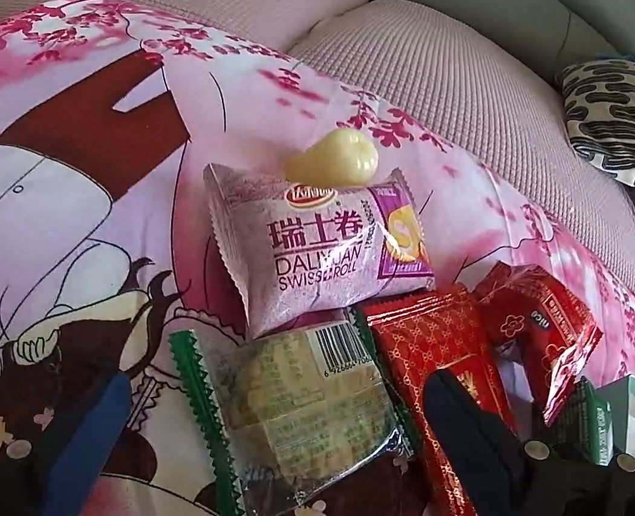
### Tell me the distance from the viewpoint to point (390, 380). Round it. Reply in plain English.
The camera is separated from point (390, 380) by 13 centimeters.

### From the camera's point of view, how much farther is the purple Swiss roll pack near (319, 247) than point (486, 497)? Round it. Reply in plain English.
The depth offset of the purple Swiss roll pack near (319, 247) relative to point (486, 497) is 6 centimeters.

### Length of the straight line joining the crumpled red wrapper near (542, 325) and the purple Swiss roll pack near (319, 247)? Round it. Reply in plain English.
The purple Swiss roll pack near (319, 247) lies at a distance from the crumpled red wrapper near (542, 325) of about 11 centimeters.

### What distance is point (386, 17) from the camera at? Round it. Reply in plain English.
The camera is separated from point (386, 17) by 45 centimeters.

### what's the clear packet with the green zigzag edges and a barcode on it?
It looks like a wrapped snack, with something round and pale, like a cookie or cake, visible through the plastic.

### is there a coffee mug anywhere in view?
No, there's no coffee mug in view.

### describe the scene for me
Several packaged snacks are grouped on a pink cloth printed with cartoon figures and blossoms, with a small glossy pale-yellow object behind them. Dark gripper fingers come in from the bottom left and bottom right. Behind the cloth there's ribbed pale-pink upholstery and a black-and-cream patterned cushion.

